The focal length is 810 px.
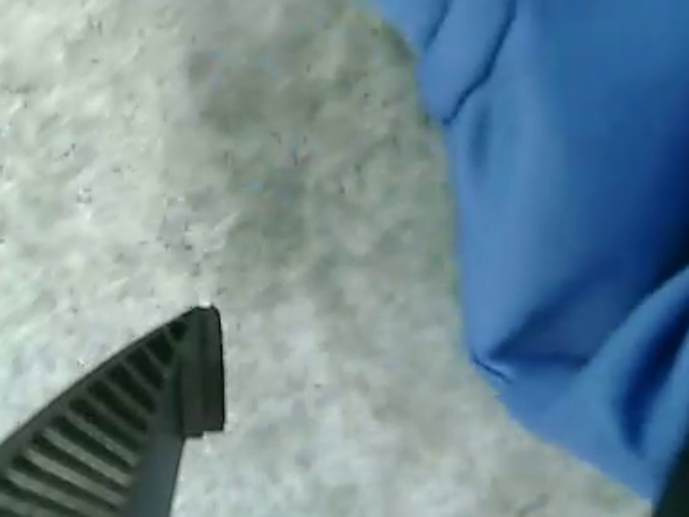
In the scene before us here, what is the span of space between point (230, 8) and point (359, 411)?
71 mm

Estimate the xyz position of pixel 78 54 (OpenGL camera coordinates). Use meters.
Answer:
(-0.045, 0.034, -0.131)

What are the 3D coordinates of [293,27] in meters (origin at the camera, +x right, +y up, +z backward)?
(-0.008, 0.037, -0.127)

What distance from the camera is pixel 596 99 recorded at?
10.2cm

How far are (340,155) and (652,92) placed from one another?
4.9cm

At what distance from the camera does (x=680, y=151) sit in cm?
10.2

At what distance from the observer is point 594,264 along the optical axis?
111 millimetres

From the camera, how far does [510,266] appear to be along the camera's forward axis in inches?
4.50

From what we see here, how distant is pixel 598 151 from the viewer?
103mm

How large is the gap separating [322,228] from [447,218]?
0.020 m

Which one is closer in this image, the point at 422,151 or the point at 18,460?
the point at 18,460

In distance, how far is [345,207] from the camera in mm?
133

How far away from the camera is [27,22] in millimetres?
131

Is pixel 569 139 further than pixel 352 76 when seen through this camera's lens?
No

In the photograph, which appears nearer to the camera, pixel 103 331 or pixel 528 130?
pixel 528 130

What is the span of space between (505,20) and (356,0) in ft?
0.107

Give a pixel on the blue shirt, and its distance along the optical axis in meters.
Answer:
(601, 85), 0.102 meters

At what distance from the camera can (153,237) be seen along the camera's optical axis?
0.138 metres
